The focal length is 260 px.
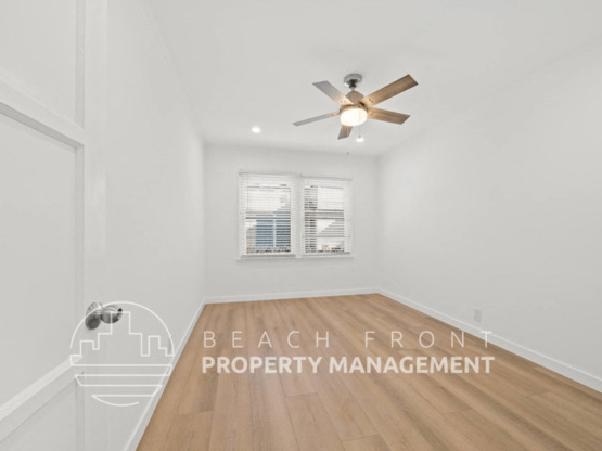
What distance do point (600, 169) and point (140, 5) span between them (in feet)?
10.9

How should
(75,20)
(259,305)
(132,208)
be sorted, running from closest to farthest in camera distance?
(75,20) < (132,208) < (259,305)

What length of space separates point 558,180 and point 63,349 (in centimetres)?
319

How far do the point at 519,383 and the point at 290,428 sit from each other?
1.76 metres

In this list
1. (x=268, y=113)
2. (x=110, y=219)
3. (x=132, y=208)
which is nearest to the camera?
(x=110, y=219)

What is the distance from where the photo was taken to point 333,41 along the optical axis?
1958mm

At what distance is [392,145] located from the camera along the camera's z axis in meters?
4.21

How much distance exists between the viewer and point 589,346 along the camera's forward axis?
1.94m

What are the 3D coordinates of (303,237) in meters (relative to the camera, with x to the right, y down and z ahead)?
(0.03, 0.22, 4.43)

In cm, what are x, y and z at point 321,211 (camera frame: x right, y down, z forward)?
(36, -24, 455)

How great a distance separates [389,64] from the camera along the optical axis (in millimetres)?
2219

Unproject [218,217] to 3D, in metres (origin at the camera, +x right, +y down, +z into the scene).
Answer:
(-1.34, -0.13, 4.12)

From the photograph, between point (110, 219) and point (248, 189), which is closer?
point (110, 219)

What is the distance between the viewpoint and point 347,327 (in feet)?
9.84

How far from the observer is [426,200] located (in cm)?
358

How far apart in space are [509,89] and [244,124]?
2.90 m

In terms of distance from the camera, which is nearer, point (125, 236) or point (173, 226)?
point (125, 236)

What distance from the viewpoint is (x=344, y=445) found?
54.6 inches

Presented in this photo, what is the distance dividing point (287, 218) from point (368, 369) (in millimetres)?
2763

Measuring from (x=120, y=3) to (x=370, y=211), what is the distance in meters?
4.20

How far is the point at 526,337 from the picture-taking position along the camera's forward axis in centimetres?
233

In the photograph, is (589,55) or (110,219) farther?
(589,55)

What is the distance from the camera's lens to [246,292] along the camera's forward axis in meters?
4.17
